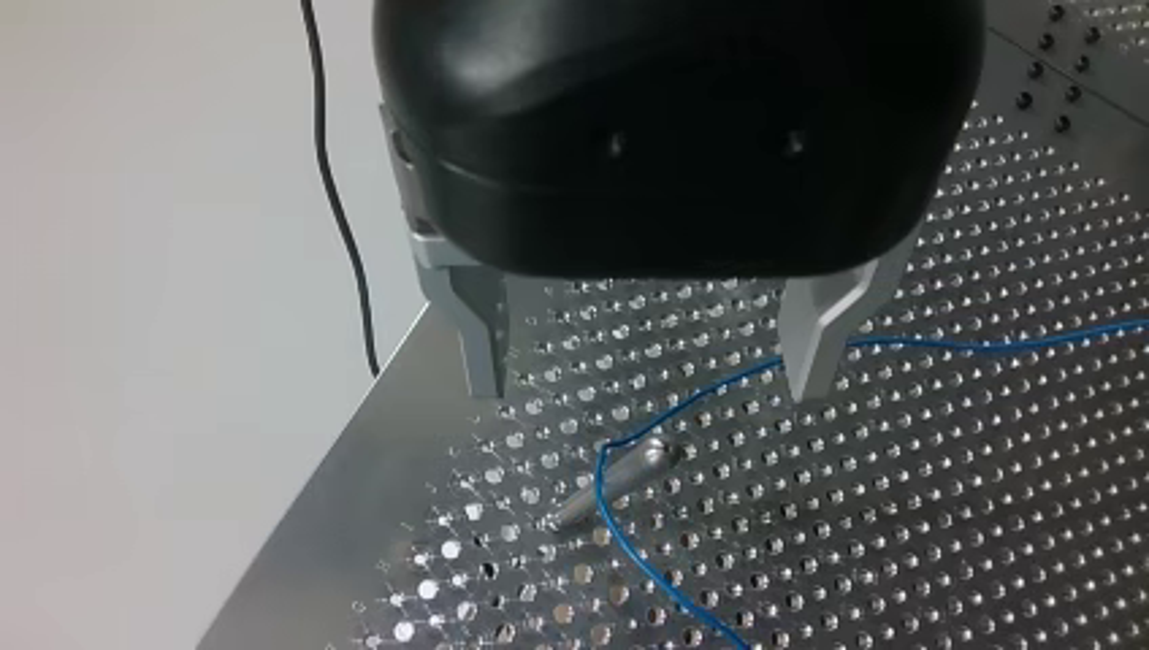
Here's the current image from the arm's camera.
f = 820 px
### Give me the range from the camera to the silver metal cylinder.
about 26.5 centimeters

